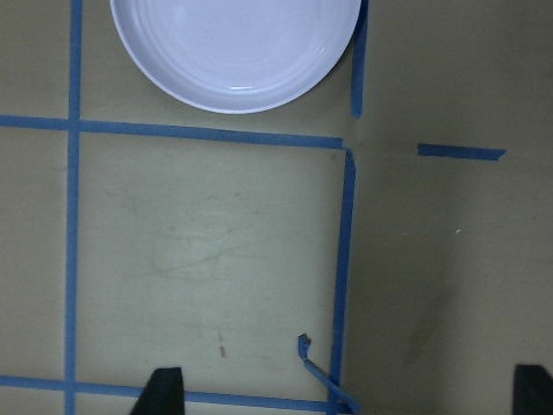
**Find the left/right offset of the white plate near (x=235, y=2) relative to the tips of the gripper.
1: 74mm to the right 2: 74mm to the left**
2

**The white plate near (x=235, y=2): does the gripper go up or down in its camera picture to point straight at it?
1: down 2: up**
2

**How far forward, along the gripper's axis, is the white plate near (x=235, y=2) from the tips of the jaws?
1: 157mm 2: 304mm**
2

